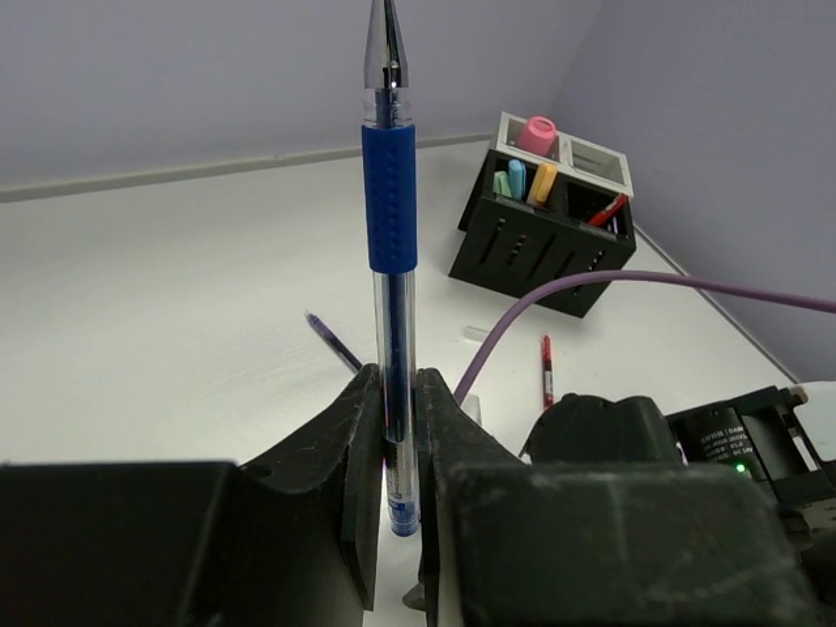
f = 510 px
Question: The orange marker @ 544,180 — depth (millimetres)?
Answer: 604 mm.

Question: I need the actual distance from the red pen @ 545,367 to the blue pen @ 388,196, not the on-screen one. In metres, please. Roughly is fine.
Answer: 0.52 m.

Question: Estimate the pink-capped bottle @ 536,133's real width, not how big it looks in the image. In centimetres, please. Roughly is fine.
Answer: 4 cm.

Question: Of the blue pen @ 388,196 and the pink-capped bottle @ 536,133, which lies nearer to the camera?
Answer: The blue pen.

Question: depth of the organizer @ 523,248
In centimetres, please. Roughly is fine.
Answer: 60 cm.

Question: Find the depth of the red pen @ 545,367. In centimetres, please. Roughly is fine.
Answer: 59 cm.

